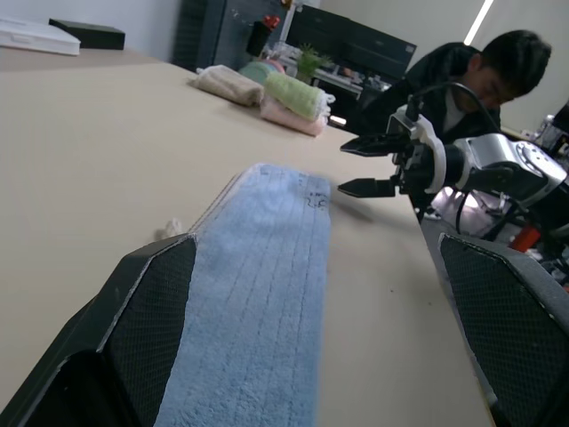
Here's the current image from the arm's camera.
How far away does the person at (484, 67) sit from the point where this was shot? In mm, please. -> ~999mm
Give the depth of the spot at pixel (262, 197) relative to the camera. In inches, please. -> ~14.2in
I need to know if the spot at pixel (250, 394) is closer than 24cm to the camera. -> Yes
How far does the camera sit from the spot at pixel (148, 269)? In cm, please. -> ~7.2cm
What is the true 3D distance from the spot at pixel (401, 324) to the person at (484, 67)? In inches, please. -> ~39.9in
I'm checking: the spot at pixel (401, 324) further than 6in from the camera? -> Yes
